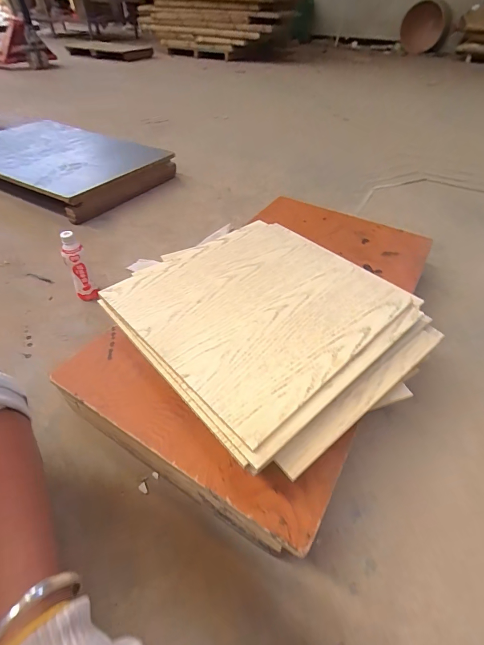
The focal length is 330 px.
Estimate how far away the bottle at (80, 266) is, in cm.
92.1
